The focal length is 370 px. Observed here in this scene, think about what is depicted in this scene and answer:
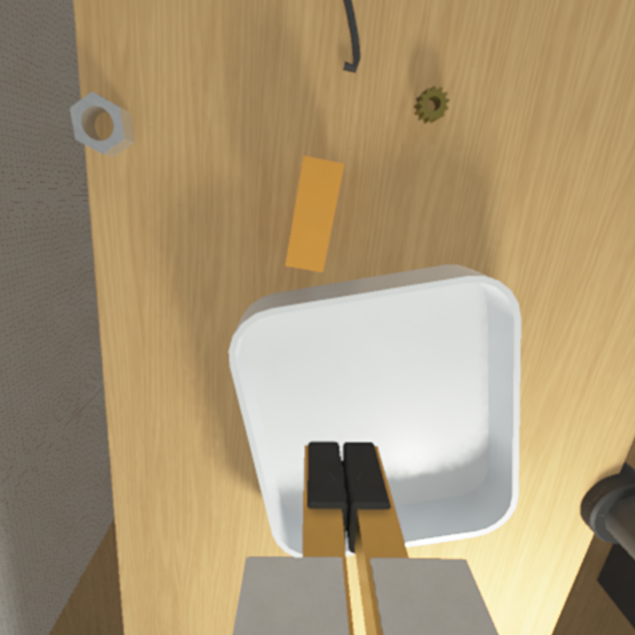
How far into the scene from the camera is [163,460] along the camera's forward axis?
40.8 cm

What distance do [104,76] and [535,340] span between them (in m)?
0.46

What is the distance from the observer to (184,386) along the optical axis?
0.38 metres

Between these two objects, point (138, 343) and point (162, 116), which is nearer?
point (162, 116)

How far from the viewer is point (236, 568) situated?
465 mm

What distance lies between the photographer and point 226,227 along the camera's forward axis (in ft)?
1.09

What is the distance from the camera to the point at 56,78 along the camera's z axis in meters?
0.71

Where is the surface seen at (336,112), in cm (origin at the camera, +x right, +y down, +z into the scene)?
(1.6, -17.3, 30.7)

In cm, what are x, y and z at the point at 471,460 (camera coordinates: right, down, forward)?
(17.5, 16.2, 42.7)

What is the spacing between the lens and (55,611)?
0.88 m

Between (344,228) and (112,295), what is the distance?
229 millimetres

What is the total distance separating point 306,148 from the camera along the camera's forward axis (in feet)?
1.03

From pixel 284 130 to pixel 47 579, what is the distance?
3.593ft

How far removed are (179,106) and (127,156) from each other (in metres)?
0.06

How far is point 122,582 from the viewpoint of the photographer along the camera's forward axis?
462 millimetres
